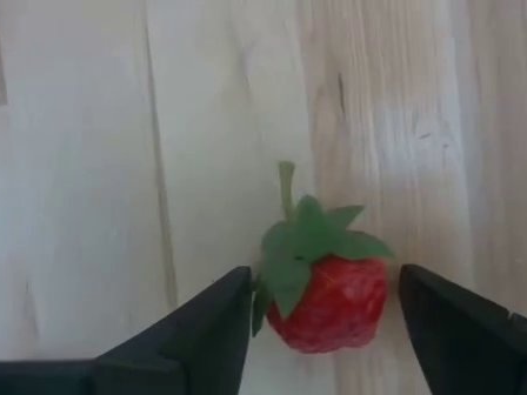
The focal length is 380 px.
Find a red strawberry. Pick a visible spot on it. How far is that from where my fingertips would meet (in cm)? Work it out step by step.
Where the fingertips would meet: pixel (328, 279), depth ≈ 10.9 cm
Red strawberry: pixel (332, 321), depth ≈ 9.3 cm
Forward = object depth − fingertip depth = 9.3 − 10.9 = -1.6 cm
Right of the fingertips ≈ -0.1 cm
Down from the fingertips ≈ 0.8 cm
Total distance = √(forward² + right² + down²) = √((-1.6)² + (-0.1)² + 0.8²) = 1.8 cm
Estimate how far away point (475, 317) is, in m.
0.071
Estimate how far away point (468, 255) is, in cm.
11.2
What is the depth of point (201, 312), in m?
0.075
